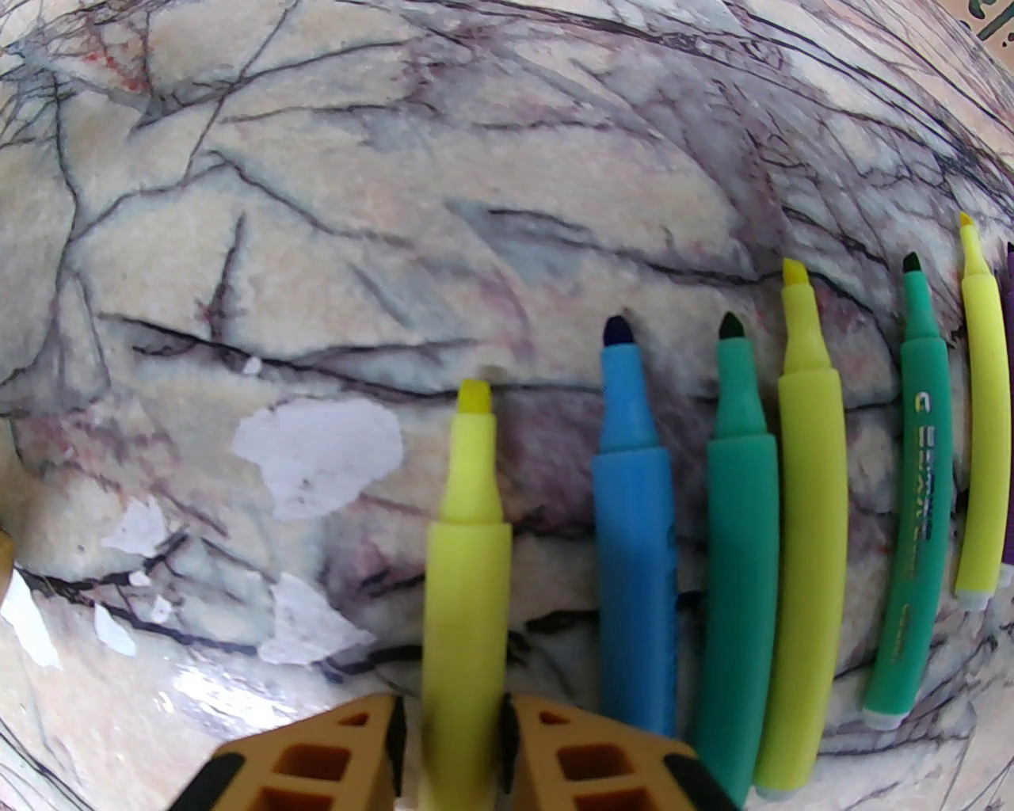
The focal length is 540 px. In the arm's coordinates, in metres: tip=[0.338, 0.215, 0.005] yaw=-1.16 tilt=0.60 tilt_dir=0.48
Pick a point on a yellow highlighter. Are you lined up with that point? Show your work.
Yellow highlighter: pixel (467, 555)
Spot straight below the gripper: (468, 674)
Gap right in the picture ~ 0.000 m
Gap up in the picture ~ 0.025 m
Picture right, in the arm's axes = (cos(yaw), sin(yaw)) = (cos(-1.16), sin(-1.16)) = (0.399, -0.917)
Picture up, in the arm's axes = (-sin(yaw), cos(yaw)) = (0.917, 0.399)
Move = gap right * picture right + gap up * picture up = 0.000 * (0.399, -0.917) + 0.025 * (0.917, 0.399) = (0.023, 0.010) m
Goal = tip + move = (0.338, 0.215) + (0.023, 0.010) = (0.361, 0.225) m
Length of the move = sqrt(0.023**2 + 0.010**2) = 0.025 m
Lined up (within 0.02 m)? 0.025 >= 0.02, so no
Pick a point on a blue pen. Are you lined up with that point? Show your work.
Blue pen: pixel (634, 515)
Spot straight below the gripper: (468, 674)
Gap right in the picture ~ 0.028 m
Gap up in the picture ~ 0.030 m
Picture right, in the arm's axes = (cos(yaw), sin(yaw)) = (cos(-1.16), sin(-1.16)) = (0.399, -0.917)
Picture up, in the arm's axes = (-sin(yaw), cos(yaw)) = (0.917, 0.399)
Move = gap right * picture right + gap up * picture up = 0.028 * (0.399, -0.917) + 0.030 * (0.917, 0.399) = (0.039, -0.014) m
Goal = tip + move = (0.338, 0.215) + (0.039, -0.014) = (0.377, 0.201) m
Length of the move = sqrt(0.039**2 + (-0.014)**2) = 0.041 m
Lined up (within 0.02 m)? 0.041 >= 0.02, so no
